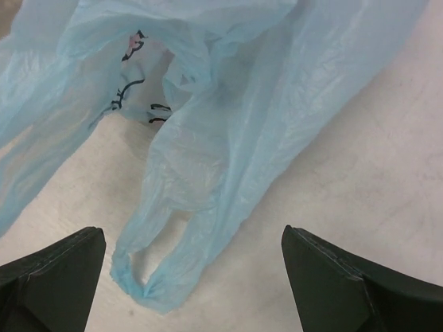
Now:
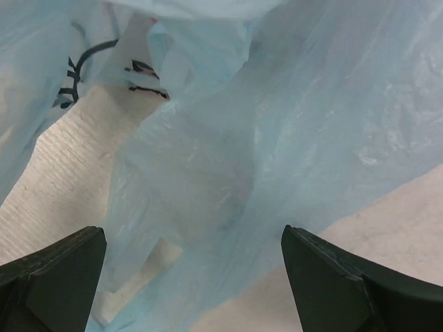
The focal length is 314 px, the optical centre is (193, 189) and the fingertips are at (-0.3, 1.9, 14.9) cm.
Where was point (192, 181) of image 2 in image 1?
[196, 161]
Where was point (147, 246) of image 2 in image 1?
[164, 218]
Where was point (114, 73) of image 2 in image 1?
[141, 108]
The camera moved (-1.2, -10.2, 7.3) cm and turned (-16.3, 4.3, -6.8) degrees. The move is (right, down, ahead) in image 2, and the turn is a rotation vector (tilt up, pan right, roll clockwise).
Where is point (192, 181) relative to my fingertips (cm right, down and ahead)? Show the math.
In image 1: (196, 161)
Lens distortion: small
Without the rotation = (196, 161) rotated by (16.3, -4.3, 6.8) degrees = (181, 65)
Disparity in y = 65 - 181 = -116 px
Pixels from centre = 65 - 189 = -124 px
Depth = (focal length * move down - pixels from centre * move ahead) / disparity = (314 * (-10.2) - (-124) * 7.3) / (-116) = (-3202.8 - (-905.2)) / (-116) = -2297.6 / (-116) = 19.8 cm
Right of the camera = (x - centre x) * depth / focal length = (192 - 193) * 19.8 / 314 = -0.1 cm
Down from the camera = (y - centre y) * depth / focal length = (181 - 189) * 19.8 / 314 = -0.5 cm
Offset = (right, down, depth) - fingertips = (-0.1, -0.5, 19.8) - (-0.3, 1.9, 14.9) = (0.2, -2.4, 4.9) cm
Would the fingertips close on that exact spot? no
